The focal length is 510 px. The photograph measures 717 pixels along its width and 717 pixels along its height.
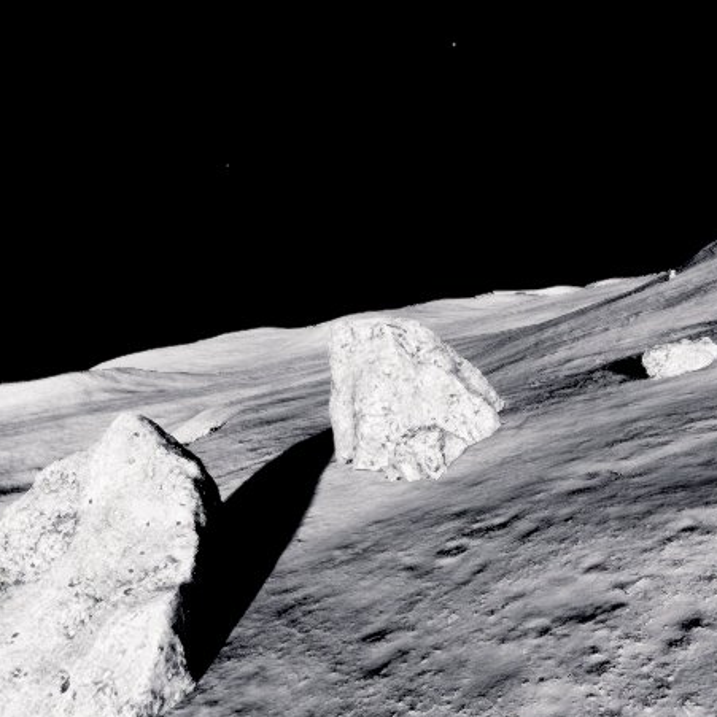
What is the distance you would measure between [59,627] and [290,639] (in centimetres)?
464

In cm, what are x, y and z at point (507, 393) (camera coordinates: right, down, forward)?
(780, 187, 2599)

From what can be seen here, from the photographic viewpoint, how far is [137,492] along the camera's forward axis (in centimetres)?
1299

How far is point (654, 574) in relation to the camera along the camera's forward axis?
7.63 meters

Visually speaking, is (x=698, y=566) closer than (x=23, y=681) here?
Yes

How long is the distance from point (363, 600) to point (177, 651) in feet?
12.4

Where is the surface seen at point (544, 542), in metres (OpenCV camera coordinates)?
(3.72, 3.69, 9.96)

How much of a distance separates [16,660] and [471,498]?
1066 cm

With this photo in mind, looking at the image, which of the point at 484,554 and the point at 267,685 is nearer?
the point at 267,685

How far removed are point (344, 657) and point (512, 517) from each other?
4.89m

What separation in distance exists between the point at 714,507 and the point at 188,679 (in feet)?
33.8

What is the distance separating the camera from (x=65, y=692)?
931 centimetres

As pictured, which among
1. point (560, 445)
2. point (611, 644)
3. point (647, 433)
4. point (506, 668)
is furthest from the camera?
point (560, 445)

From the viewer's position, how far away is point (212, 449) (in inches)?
1762

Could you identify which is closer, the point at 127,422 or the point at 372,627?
the point at 372,627

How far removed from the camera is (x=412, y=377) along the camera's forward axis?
61.2ft

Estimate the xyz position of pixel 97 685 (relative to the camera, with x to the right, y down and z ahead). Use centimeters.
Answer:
(-458, 581, 926)

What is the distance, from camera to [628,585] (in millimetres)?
7655

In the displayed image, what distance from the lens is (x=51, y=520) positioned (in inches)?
503

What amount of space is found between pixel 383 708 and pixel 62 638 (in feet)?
22.5

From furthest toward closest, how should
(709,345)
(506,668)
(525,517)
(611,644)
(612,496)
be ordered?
(709,345) > (525,517) > (612,496) > (506,668) > (611,644)

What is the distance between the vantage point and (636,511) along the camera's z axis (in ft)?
31.1

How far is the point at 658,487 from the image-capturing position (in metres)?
10.2
